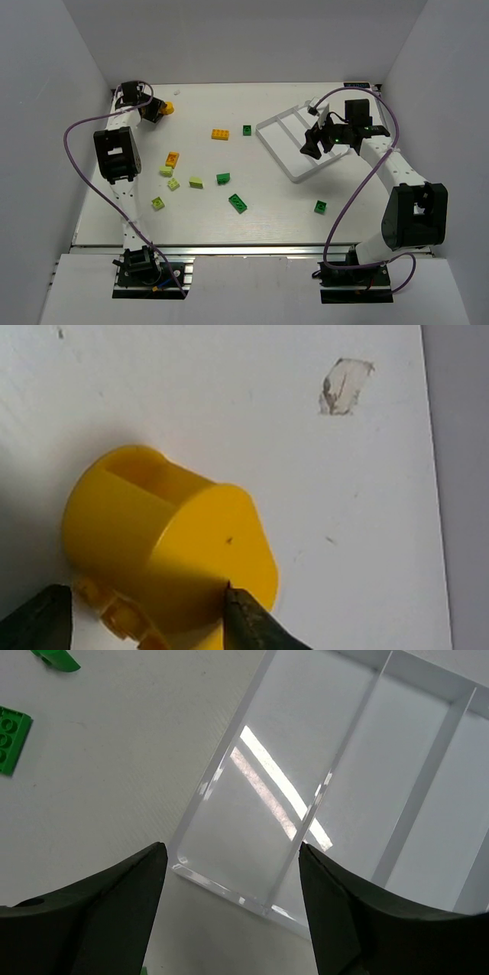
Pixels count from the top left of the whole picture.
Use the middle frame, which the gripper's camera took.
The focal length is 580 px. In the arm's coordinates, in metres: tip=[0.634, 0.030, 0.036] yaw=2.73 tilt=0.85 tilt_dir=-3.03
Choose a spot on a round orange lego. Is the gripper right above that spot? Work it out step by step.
Round orange lego: at (161, 545)
Spot straight below the gripper: (144, 600)
Gap right in the image: about -0.008 m (measured in the arm's xy plane; from this camera angle, the point appears right of the landing spot)
Gap up in the image: about 0.025 m
Image right, in the arm's axes = (cos(yaw), sin(yaw)) = (cos(2.73), sin(2.73)) = (-0.916, 0.400)
Image up, in the arm's axes = (-sin(yaw), cos(yaw)) = (-0.400, -0.916)
Move = gap right * image right + gap up * image up = -0.008 * (-0.916, 0.400) + 0.025 * (-0.400, -0.916) = (-0.003, -0.026) m
Goal = tip + move = (0.634, 0.030) + (-0.003, -0.026) = (0.631, 0.004) m
Length of the move = sqrt((-0.003)^2 + (-0.026)^2) = 0.026 m
Lined up (within 0.02 m)? 0.026 >= 0.02, so no
